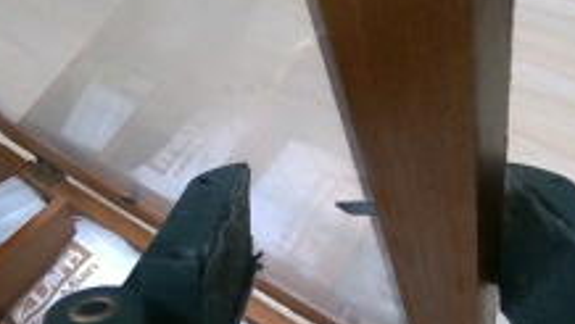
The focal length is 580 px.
Camera-to-surface at (486, 162) range (millimeters)? -> 66 mm
What distance separates the surface at (349, 117) from the camera (millimeters)? -> 72 mm
From this vantage point, how far off is the surface at (462, 214) (millimeters)? -> 71 mm
Range to the surface at (175, 227) (millimeters)? -> 78 mm
Find the depth of the surface at (391, 156). Give it in millimeters. -> 72 mm
What's the camera depth reading for the surface at (307, 204) (millimeters)? -> 105 mm
What distance separates the surface at (389, 235) from the camera (millimeters)? -> 89 mm
